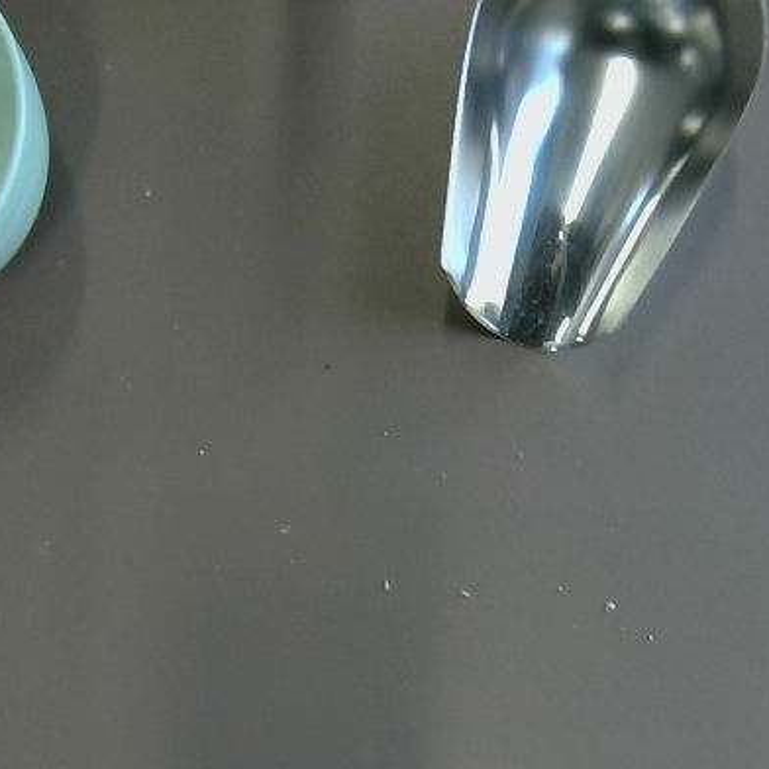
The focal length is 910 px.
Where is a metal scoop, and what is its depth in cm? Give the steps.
Pixel: (601, 106)
Edge pixels: (454, 152), (705, 180)
Span in pixels = sqrt((705 - 454)^2 + (180 - 152)^2) = 253 px
Physical span: about 8.5 cm
Depth = focal length * physical span / span in pixels = 910 * 8.5 / 253 = 30.6 cm
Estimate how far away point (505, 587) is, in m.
0.33
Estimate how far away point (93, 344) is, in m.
0.34
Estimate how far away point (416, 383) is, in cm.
33.3
